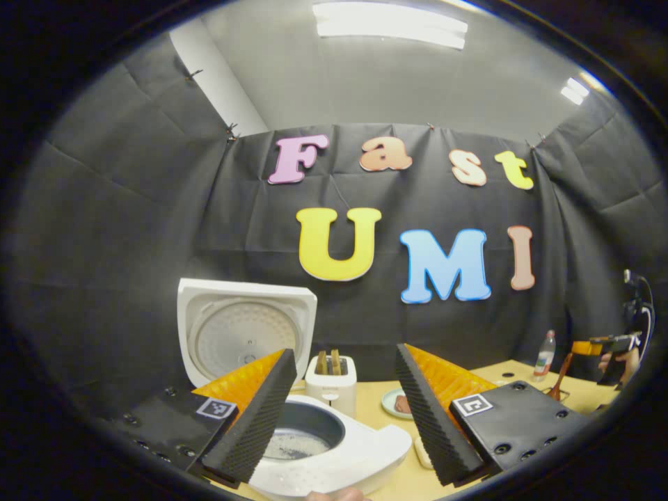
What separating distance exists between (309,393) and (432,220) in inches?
31.96

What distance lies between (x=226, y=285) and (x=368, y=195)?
0.742 m

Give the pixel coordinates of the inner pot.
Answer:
[303,438]

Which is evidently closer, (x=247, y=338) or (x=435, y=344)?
(x=247, y=338)

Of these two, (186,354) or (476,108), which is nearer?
(186,354)

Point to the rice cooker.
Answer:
(341,453)

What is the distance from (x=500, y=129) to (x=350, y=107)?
170.8 cm

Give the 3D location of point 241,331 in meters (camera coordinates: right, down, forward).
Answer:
(-0.151, 0.149, 0.318)

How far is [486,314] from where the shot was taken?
0.718 metres

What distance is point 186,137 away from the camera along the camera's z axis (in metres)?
0.768

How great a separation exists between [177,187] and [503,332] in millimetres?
1608

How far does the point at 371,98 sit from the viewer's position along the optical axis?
5.641 ft

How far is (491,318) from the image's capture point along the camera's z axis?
28.03 inches

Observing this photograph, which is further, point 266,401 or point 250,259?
point 250,259

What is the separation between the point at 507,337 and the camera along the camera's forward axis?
68.8 cm

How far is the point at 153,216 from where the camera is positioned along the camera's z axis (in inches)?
25.99

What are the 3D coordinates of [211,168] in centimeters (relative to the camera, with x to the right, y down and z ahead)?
(-65.9, -50.3, 98.7)

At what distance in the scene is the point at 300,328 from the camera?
39.3 centimetres

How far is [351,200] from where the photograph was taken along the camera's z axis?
90.7cm
